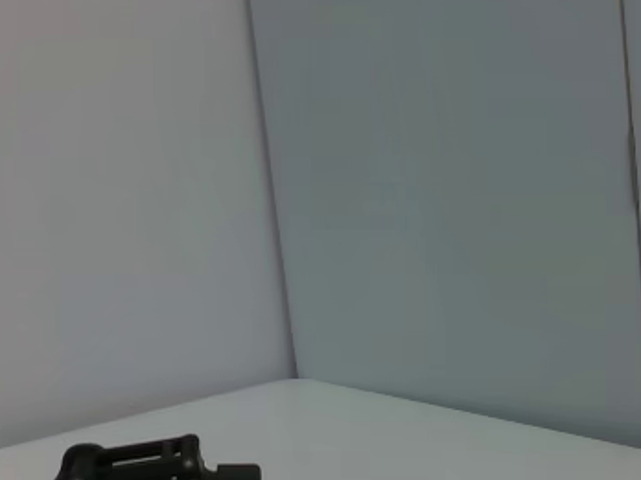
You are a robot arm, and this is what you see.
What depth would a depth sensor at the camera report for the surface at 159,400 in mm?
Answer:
968 millimetres
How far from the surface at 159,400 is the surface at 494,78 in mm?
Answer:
417 millimetres
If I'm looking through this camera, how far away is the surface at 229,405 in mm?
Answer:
942 millimetres
